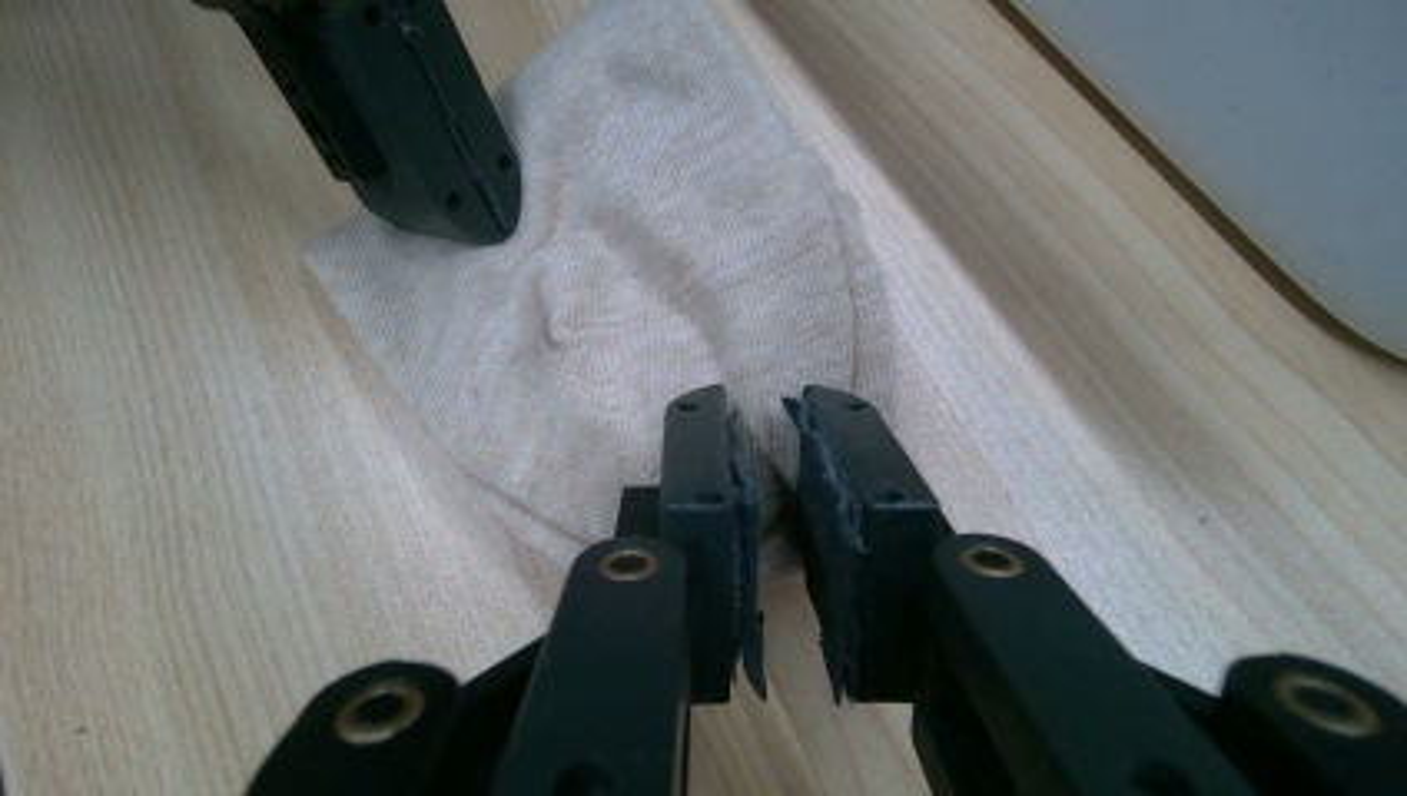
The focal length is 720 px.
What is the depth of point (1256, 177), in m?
0.12
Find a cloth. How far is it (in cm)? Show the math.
Pixel: (681, 276)
Edges: (432, 427), (810, 152)
Apparent size = √((810 - 432)² + (427 - 152)²) = 467 px
True size ≈ 7.5 cm
Distance from the camera = focal length × true size / apparent size = 720 × 7.5 / 467 = 11.6 cm
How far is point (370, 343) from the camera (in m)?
0.13
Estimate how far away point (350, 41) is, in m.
0.09
